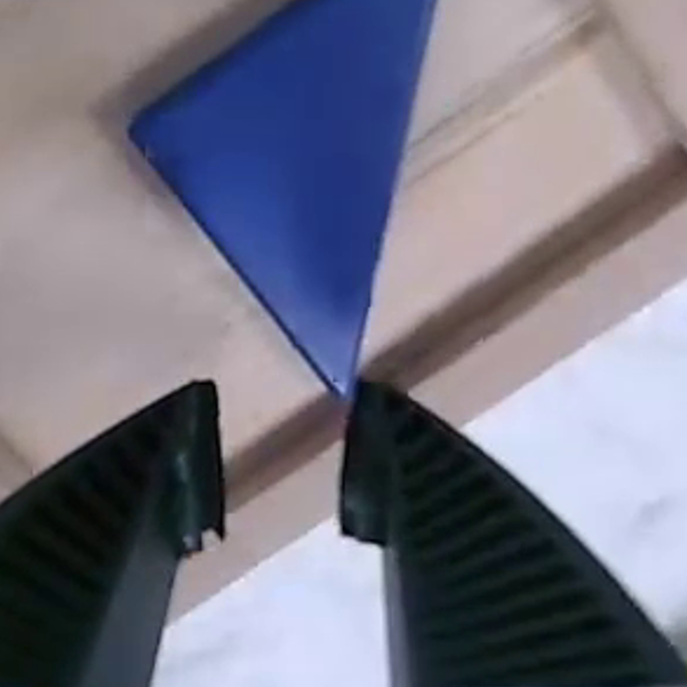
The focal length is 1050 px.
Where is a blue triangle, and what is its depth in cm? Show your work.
Location: (282, 139)
Edges: (166, 94), (405, 145)
Span in the image = √((405 - 166)² + (145 - 94)²) = 244 px
Actual span ≈ 3.0 cm
Distance = focal length × actual span / span in the image = 1050 × 3.0 / 244 = 12.9 cm
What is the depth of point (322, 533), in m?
0.159
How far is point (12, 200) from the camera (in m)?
0.141
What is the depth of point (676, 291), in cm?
14.7
